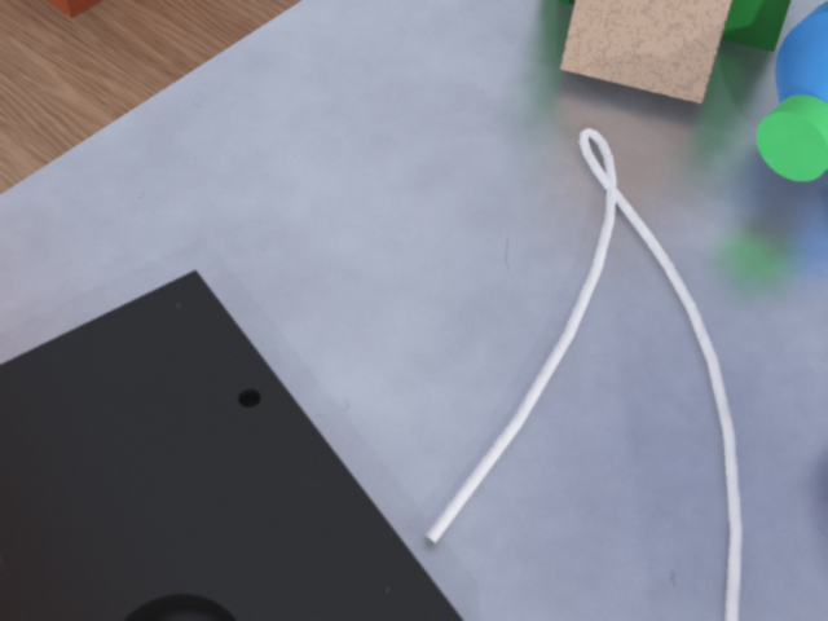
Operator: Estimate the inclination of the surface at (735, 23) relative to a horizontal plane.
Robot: 90°
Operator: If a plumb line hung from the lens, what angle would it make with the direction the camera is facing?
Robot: 38°
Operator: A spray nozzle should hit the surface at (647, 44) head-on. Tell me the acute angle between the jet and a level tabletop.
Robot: 24°
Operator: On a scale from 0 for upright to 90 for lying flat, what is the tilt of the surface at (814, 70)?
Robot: 44°
